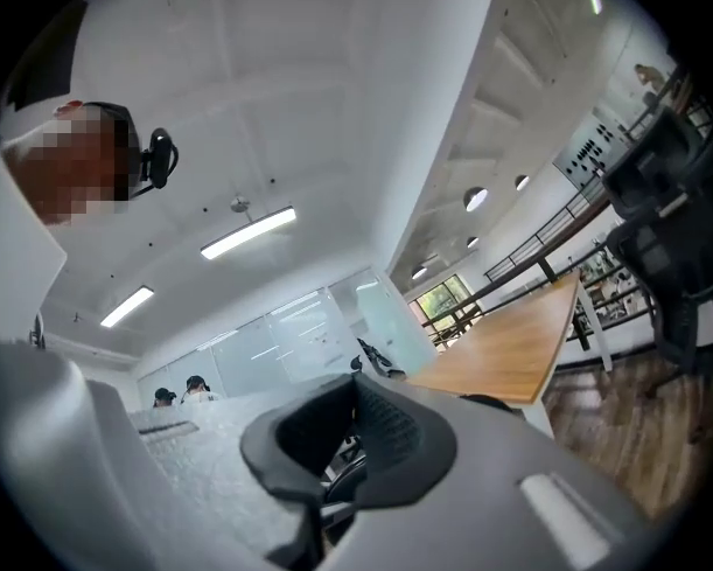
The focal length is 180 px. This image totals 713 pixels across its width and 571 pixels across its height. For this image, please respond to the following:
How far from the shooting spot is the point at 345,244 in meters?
3.489

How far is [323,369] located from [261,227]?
217.3 cm

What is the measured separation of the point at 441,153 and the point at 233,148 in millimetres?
2424

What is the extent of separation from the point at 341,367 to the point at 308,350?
0.568 m

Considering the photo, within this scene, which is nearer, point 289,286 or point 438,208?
point 289,286

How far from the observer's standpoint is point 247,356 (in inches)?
96.95

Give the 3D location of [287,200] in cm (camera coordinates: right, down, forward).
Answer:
(-115.0, -143.2, 268.3)

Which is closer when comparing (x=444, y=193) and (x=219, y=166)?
(x=219, y=166)

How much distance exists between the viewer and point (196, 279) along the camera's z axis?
262.6 centimetres

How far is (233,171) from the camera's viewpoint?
1.870 m

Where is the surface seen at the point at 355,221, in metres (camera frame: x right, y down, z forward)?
(-0.023, -1.368, 3.629)

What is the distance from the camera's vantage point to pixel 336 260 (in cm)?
329.5

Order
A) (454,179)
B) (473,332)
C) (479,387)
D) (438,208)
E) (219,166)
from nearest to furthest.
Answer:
(479,387) < (473,332) < (219,166) < (454,179) < (438,208)

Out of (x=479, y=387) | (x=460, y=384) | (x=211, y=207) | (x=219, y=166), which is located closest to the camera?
(x=479, y=387)

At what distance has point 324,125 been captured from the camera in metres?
1.988

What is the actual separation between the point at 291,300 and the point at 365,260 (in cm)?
154.9

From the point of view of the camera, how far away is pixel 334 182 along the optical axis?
2.844 m

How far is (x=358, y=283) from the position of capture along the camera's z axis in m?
3.476

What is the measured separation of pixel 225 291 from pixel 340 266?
2.236m

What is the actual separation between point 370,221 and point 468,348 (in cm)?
262.0

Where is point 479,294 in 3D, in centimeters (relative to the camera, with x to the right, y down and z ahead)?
(136.6, 10.1, 173.7)

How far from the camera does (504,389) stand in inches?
17.92

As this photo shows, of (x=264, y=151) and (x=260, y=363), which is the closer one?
(x=264, y=151)
